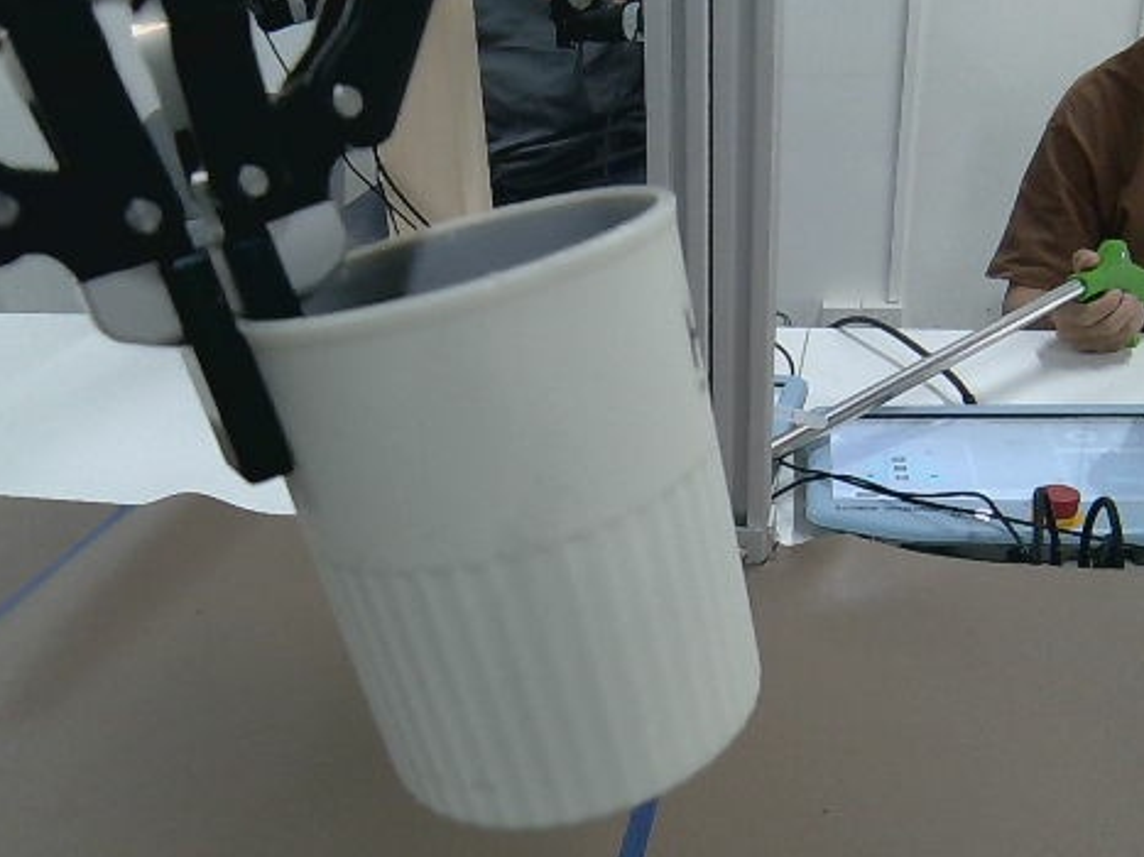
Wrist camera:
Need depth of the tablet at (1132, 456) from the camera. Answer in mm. 891 millimeters
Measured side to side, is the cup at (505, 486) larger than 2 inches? yes
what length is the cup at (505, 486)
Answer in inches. 5.5 inches
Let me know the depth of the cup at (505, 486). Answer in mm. 214 millimeters
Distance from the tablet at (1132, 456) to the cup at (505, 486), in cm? 81.6 centimeters
